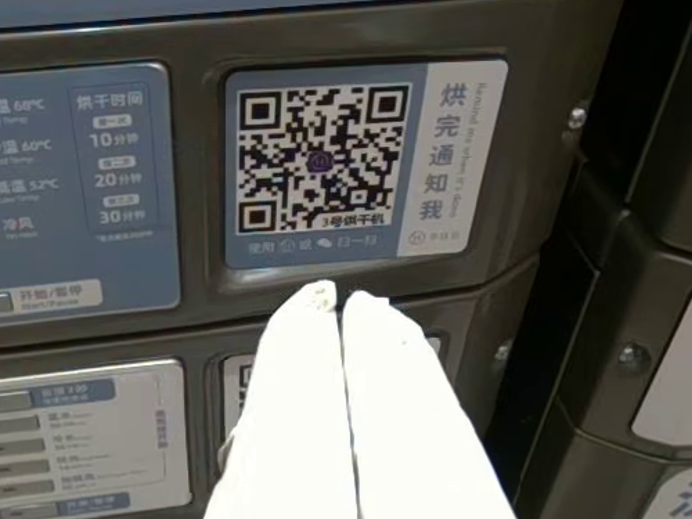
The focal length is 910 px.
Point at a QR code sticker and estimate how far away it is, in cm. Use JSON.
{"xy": [319, 133], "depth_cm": 32.7}
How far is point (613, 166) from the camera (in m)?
0.433
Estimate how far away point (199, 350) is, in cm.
39.2
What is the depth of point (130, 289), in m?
0.357
